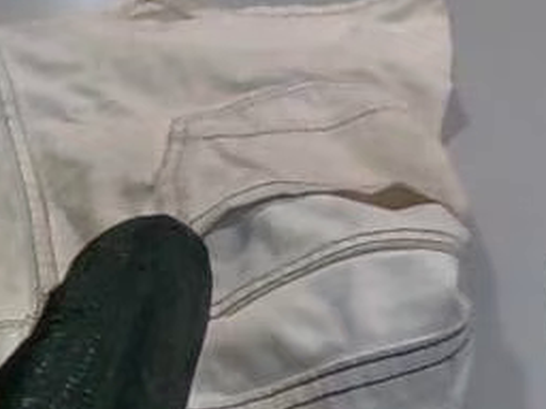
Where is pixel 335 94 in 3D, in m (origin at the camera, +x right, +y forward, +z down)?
(0.030, 0.417, -0.052)

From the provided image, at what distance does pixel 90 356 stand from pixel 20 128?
14.64 inches

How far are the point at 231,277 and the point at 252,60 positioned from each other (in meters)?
0.196

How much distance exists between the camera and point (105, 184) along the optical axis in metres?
0.361

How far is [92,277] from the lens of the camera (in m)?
0.084

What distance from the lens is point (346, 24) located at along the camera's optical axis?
577 mm

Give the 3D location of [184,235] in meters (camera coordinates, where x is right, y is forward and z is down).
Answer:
(-0.010, 0.099, 0.004)

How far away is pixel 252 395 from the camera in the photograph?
0.251m

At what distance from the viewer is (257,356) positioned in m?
0.254

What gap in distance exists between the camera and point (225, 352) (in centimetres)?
26.0

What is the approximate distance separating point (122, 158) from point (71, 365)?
0.319 m

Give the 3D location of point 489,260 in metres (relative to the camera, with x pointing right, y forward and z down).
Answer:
(0.086, 0.343, 0.023)

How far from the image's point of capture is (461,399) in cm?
26.1

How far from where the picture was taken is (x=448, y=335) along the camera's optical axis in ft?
0.810

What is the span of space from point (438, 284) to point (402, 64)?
0.754 ft

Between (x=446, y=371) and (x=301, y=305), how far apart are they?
1.82 inches

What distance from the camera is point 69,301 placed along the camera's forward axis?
3.11 inches
